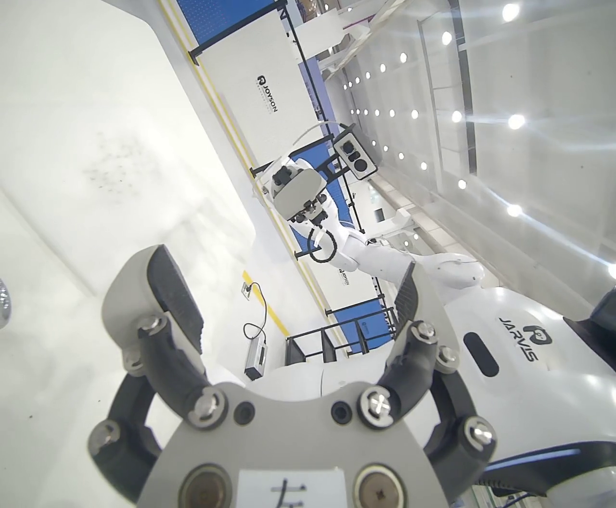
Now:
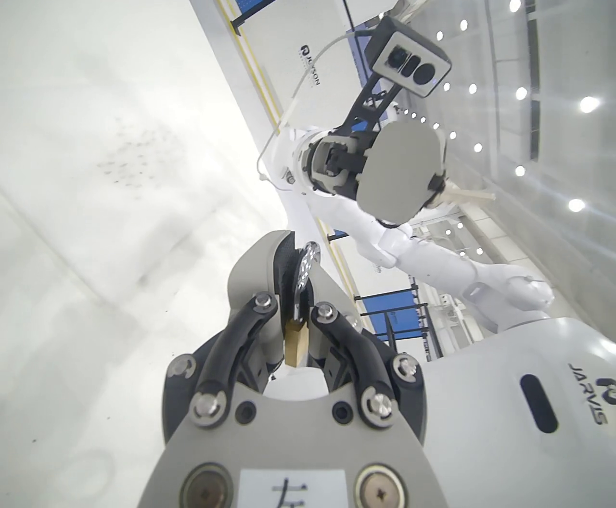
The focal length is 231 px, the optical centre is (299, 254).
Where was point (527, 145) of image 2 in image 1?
[466, 161]
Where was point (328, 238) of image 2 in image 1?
[295, 255]
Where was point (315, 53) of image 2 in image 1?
[271, 83]
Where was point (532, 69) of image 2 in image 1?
[464, 94]
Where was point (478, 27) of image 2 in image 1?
[416, 60]
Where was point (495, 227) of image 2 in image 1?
[446, 235]
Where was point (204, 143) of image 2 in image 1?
[175, 158]
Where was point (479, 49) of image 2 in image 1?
[418, 78]
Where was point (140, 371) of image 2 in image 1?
hidden
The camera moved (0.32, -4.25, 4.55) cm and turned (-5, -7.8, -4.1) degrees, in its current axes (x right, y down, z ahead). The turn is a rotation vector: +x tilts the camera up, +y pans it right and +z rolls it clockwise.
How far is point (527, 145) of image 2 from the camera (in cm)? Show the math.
Match in image 1: (466, 161)
Lens distortion: too large to triangulate
Estimated depth ≈ 365.1 cm
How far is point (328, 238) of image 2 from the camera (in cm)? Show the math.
Match in image 1: (295, 255)
Lens distortion: small
Corrected for the turn = (295, 255) rotated by (5, 7.8, 4.1) degrees = (327, 236)
Disparity in y = 236 - 238 = -2 px, too small to triangulate
Estimated depth ≈ 395.5 cm
